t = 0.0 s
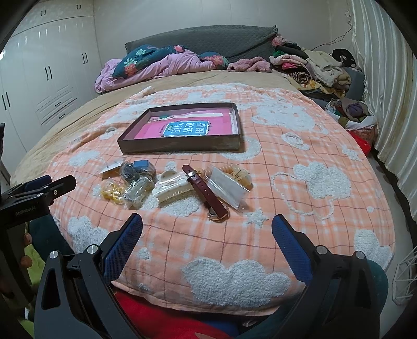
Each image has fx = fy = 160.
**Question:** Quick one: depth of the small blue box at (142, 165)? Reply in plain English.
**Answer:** It's 277 mm away.

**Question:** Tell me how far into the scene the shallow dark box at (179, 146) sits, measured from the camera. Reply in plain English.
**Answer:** I'd estimate 349 mm.

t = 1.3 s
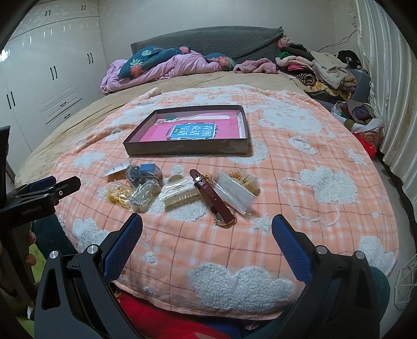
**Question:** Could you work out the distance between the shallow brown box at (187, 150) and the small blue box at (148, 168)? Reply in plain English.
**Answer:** I'd say 105 mm.

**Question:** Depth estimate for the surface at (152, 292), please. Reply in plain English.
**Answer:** The surface at (152, 292) sits about 189 mm away.

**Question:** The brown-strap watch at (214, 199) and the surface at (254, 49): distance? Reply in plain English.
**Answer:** The distance is about 2116 mm.

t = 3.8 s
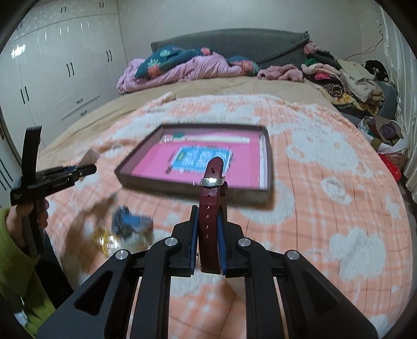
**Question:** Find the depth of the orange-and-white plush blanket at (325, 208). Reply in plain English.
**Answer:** That's 209 mm.

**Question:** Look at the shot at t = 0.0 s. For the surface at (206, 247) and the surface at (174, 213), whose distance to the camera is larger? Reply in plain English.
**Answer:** The surface at (174, 213) is the farther one.

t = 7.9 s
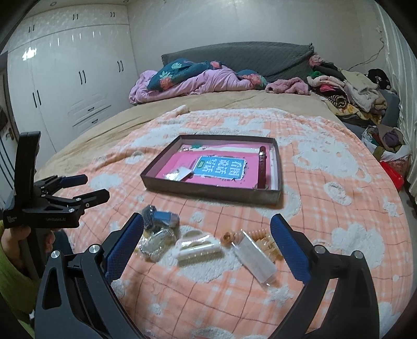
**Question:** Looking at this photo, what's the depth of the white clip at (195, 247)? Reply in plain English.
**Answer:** 220 mm, roughly.

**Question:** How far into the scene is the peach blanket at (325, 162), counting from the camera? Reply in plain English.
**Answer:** 358 mm.

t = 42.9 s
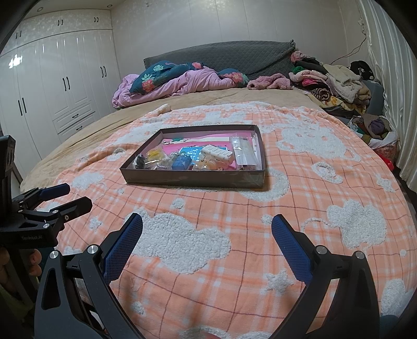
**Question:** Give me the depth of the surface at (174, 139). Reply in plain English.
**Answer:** The surface at (174, 139) sits about 489 mm away.

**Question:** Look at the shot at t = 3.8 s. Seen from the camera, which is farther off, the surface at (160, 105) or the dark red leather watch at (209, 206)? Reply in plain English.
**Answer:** The surface at (160, 105), I'd say.

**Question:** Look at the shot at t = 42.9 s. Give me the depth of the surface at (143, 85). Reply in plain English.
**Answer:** I'd estimate 1347 mm.

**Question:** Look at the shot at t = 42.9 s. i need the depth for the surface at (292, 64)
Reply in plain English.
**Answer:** Approximately 1439 mm.

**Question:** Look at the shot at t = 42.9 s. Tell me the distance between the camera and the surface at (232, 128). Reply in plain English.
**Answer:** Around 450 mm.

